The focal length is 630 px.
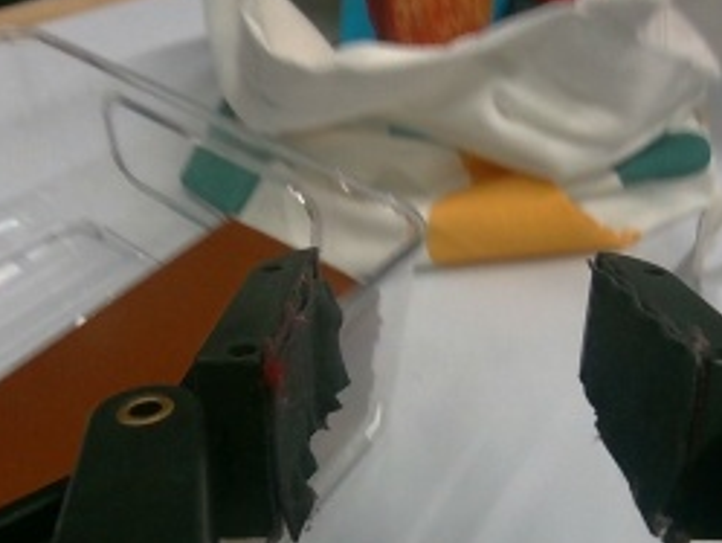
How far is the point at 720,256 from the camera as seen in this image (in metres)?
0.238

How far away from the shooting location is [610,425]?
8.9 cm

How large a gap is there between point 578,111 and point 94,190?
199 mm

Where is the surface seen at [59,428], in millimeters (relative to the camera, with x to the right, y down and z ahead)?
(-56, 30, 121)

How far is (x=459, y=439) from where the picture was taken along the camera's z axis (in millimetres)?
192

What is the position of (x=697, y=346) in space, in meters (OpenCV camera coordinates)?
(0.038, 0.009, 0.069)

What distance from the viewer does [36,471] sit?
114mm

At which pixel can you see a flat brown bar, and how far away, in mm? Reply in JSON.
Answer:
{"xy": [71, 370], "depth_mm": 131}

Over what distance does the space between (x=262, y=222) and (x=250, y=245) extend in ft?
0.262

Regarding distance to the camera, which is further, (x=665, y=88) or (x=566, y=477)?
(x=665, y=88)

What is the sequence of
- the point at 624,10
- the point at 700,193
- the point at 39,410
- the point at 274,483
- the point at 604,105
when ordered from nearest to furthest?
the point at 274,483, the point at 39,410, the point at 624,10, the point at 604,105, the point at 700,193

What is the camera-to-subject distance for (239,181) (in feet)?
0.812

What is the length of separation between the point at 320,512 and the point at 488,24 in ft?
0.859

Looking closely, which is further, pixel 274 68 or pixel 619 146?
pixel 619 146

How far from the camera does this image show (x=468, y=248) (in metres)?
0.237

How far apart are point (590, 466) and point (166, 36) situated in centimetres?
33.8

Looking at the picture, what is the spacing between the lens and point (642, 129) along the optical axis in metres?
0.235

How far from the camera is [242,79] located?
210 millimetres
